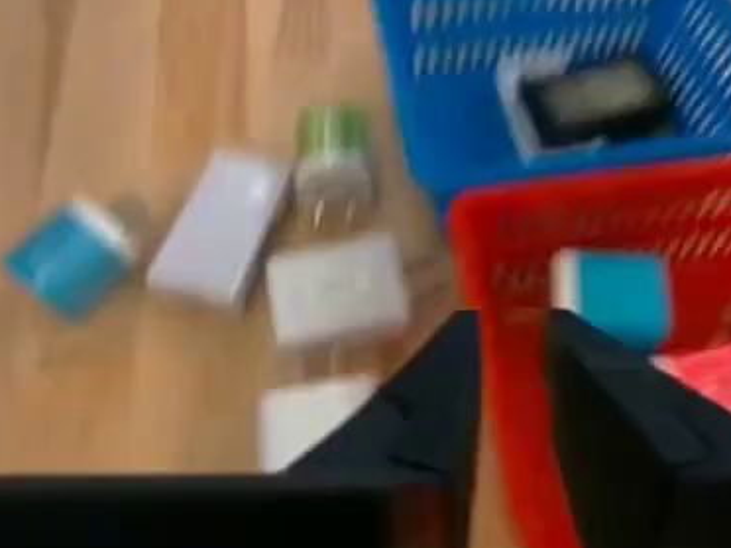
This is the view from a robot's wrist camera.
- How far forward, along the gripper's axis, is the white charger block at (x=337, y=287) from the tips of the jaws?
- about 11.2 centimeters
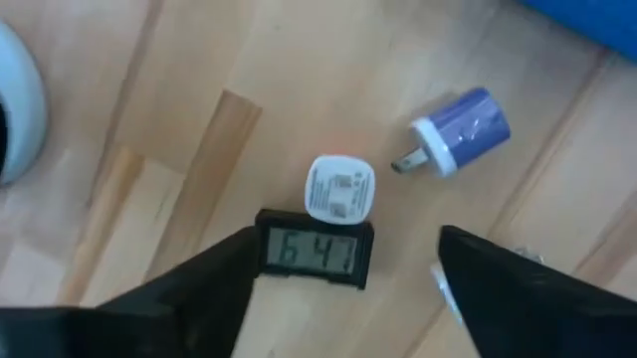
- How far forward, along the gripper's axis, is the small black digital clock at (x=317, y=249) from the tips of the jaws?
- about 5.0 centimeters
